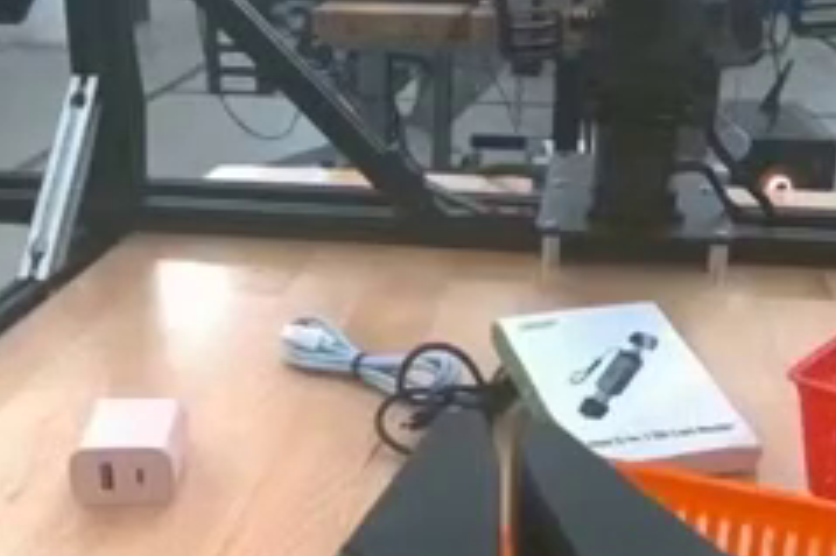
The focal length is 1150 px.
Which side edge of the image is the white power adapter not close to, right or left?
Right
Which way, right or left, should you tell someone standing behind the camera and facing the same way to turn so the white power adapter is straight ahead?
Left
